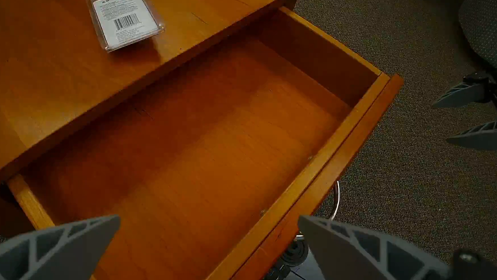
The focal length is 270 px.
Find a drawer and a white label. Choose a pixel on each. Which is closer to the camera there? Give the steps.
Drawer: at (210, 162), depth ~ 35.6 cm
White label: at (127, 21), depth ~ 29.8 cm
Compare the depths: 29.8 < 35.6
Closer: white label
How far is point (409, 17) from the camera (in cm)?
158.9
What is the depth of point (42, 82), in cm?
26.6
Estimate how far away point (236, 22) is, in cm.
34.8
